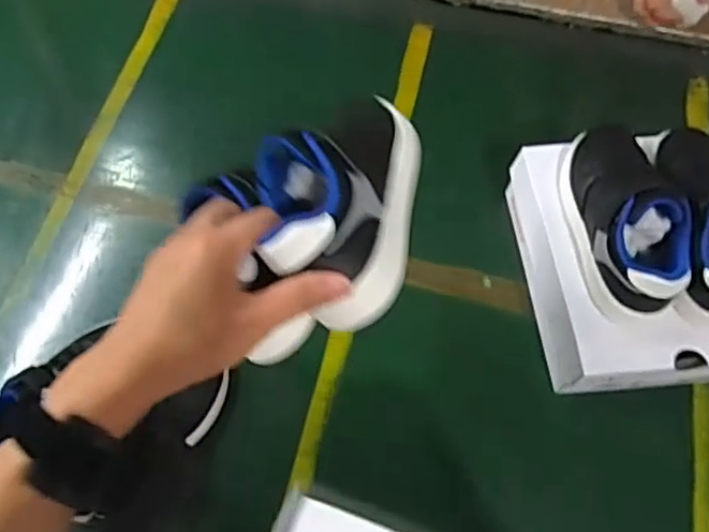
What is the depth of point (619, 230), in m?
0.57
